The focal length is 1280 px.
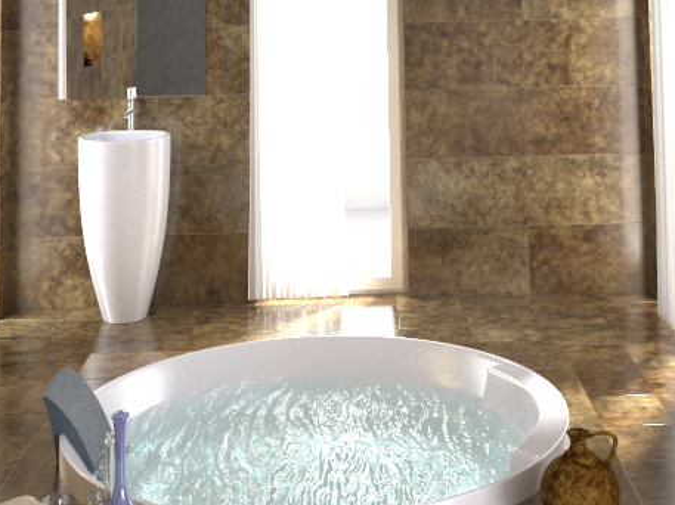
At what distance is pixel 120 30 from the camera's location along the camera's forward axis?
6.78m

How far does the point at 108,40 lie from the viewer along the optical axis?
6793 millimetres

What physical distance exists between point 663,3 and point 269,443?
2.71 metres

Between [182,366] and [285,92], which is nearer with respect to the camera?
[182,366]

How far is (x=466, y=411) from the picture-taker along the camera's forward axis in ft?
17.1

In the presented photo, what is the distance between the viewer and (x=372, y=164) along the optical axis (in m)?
9.52

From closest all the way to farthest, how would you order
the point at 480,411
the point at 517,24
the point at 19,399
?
the point at 480,411 < the point at 19,399 < the point at 517,24

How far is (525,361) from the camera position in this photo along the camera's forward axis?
560 cm

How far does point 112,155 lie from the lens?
21.3ft

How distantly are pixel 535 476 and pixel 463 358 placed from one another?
3.82 feet

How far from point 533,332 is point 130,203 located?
2037mm

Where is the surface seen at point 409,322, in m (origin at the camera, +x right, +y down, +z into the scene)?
(0.36, 0.32, 6.64)

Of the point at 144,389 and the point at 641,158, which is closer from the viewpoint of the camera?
the point at 144,389

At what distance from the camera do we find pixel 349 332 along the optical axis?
6513 mm

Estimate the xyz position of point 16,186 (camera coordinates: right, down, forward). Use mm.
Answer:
(-1673, -343, 6978)

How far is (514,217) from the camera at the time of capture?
22.9ft

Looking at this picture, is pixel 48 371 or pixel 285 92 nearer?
pixel 48 371

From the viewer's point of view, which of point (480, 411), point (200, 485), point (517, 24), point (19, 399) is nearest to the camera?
point (200, 485)

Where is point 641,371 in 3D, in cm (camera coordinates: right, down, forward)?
(130, 49, 583)

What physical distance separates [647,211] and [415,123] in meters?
1.31

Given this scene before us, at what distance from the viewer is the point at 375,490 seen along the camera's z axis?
4535 millimetres

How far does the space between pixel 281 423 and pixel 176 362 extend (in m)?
0.60

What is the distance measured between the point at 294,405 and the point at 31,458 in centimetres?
102
